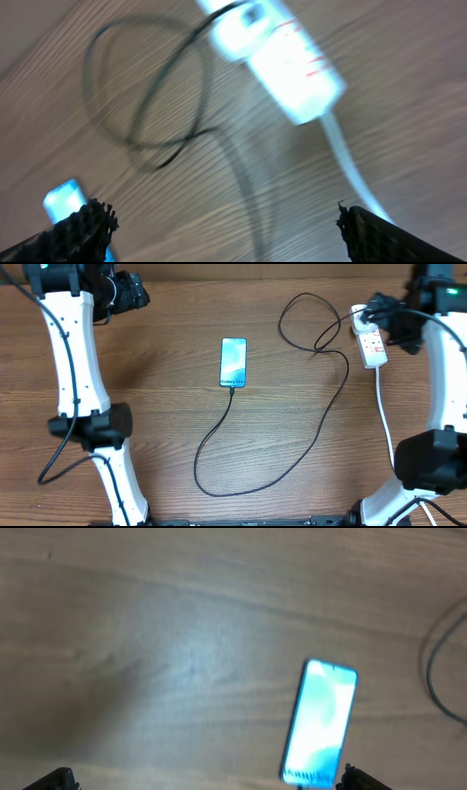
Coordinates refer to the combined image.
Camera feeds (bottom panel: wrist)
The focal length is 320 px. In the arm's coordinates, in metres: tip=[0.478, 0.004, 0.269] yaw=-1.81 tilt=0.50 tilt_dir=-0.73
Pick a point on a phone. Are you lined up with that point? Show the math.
Phone: at (321, 724)
Where the gripper would land: (138, 697)
Error right in the picture ≈ 0.226 m
Error up in the picture ≈ -0.036 m
Picture right, in the arm's axes = (cos(yaw), sin(yaw)) = (cos(-1.81), sin(-1.81)) = (-0.237, -0.972)
Picture up, in the arm's axes = (-sin(yaw), cos(yaw)) = (0.972, -0.237)
Move = error right * picture right + error up * picture up = 0.226 * (-0.237, -0.972) + (-0.036) * (0.972, -0.237) = (-0.089, -0.211) m
New position = tip + move = (0.478, 0.004) + (-0.089, -0.211) = (0.389, -0.207) m
Distance to move = sqrt((-0.089)^2 + (-0.211)^2) = 0.229 m
Lined up (within 0.02 m)? 0.229 >= 0.02, so no
